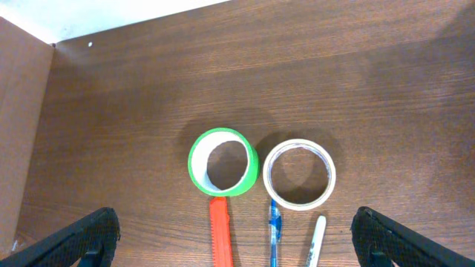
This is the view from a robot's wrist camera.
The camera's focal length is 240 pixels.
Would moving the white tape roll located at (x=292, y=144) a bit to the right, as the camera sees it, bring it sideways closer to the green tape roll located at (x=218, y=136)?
No.
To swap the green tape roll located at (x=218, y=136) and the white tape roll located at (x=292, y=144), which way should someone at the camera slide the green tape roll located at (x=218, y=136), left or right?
Right.
